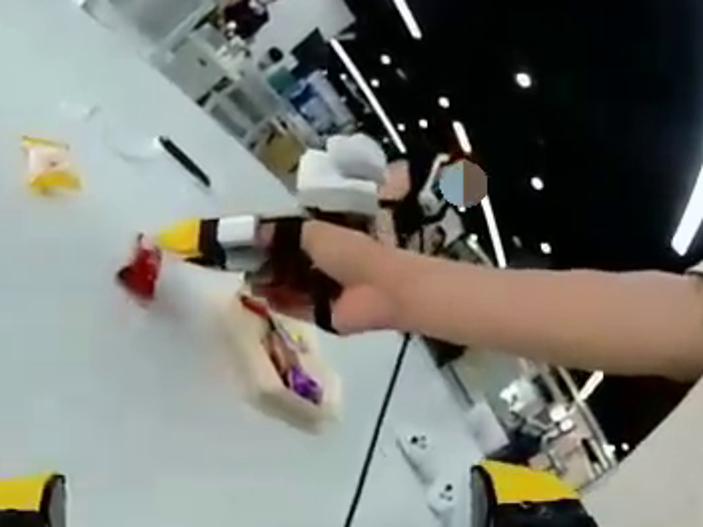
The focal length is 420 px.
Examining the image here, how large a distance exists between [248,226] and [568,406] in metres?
6.216

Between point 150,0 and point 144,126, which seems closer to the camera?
point 144,126

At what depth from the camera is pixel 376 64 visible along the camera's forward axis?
5400 millimetres

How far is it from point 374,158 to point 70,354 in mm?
281

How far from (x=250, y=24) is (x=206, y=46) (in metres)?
1.393

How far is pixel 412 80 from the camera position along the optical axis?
5386 mm

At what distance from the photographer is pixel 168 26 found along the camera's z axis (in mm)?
1451

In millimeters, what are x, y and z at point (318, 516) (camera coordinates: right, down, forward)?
(-22, 252, 371)

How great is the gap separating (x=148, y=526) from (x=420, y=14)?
16.530 feet

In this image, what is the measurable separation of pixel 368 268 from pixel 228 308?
0.233 meters

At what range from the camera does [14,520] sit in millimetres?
58

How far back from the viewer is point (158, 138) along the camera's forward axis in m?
0.614

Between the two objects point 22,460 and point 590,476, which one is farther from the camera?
point 590,476

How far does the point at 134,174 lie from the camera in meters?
0.483

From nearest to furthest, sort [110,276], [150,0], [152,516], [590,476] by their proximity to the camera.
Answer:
[152,516], [110,276], [150,0], [590,476]

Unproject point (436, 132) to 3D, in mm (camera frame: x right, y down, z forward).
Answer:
(1225, -1785, 5610)

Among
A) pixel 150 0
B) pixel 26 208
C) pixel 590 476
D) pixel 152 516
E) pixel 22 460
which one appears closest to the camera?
pixel 22 460

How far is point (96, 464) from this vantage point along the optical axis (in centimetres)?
19.7

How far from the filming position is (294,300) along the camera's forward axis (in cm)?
37.9

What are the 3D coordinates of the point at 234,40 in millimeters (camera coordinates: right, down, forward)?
(-1011, -2132, 3516)

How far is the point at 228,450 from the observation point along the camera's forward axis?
0.322 m

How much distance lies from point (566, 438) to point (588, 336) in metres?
6.176

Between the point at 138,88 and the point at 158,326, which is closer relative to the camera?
the point at 158,326
